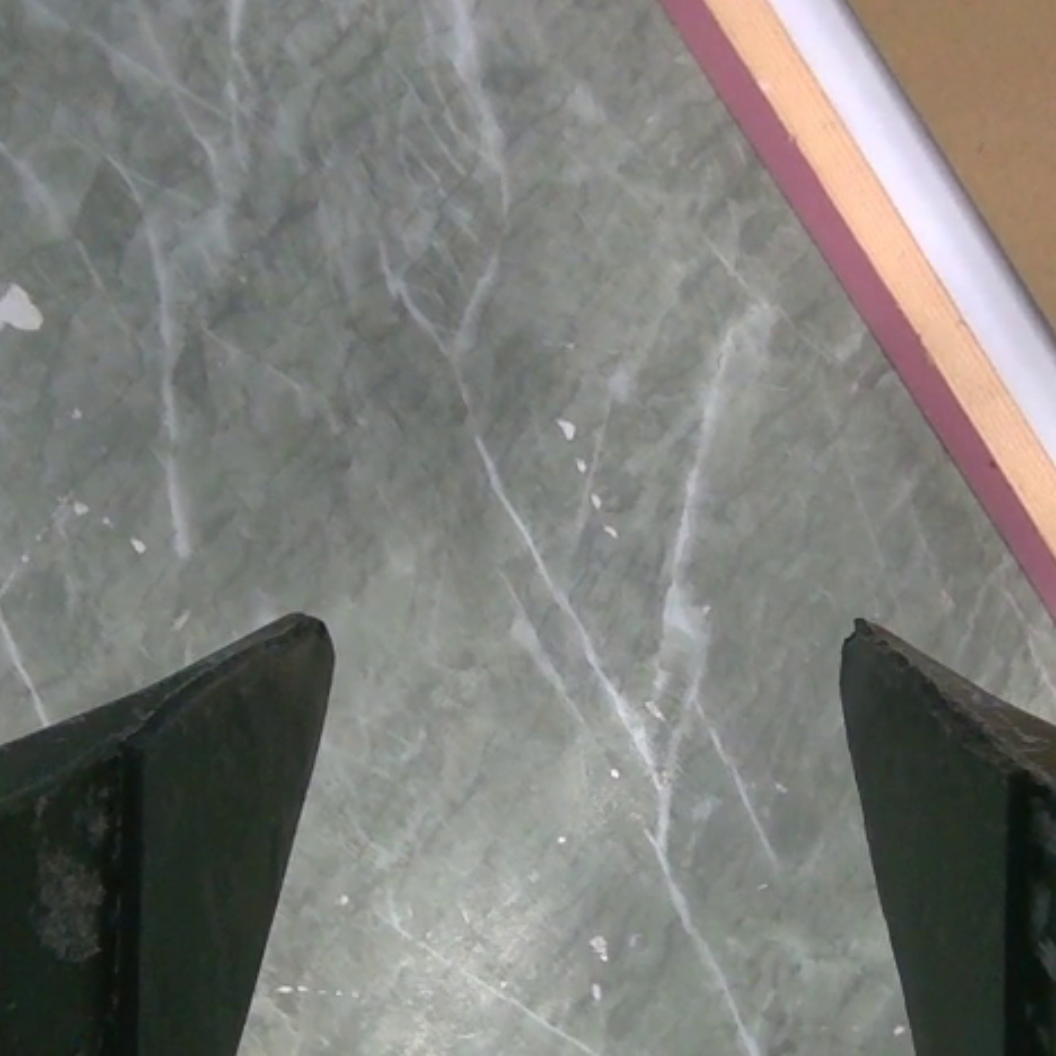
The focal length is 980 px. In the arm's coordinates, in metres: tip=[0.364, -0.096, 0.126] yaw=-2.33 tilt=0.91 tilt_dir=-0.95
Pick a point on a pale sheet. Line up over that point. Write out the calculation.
Pale sheet: pixel (1021, 335)
Spot straight below the gripper: (499, 584)
Gap right in the image ≈ 0.158 m
Gap up in the image ≈ 0.074 m
Image right, in the arm's axes = (cos(yaw), sin(yaw)) = (cos(-2.33), sin(-2.33)) = (-0.688, -0.725)
Image up, in the arm's axes = (-sin(yaw), cos(yaw)) = (0.725, -0.688)
Move = gap right * image right + gap up * image up = 0.158 * (-0.688, -0.725) + 0.074 * (0.725, -0.688) = (-0.055, -0.165) m
Goal = tip + move = (0.364, -0.096) + (-0.055, -0.165) = (0.309, -0.261) m
Distance to move = sqrt((-0.055)^2 + (-0.165)^2) = 0.174 m
Already lined up (within 0.02 m)? 0.174 >= 0.02, so no
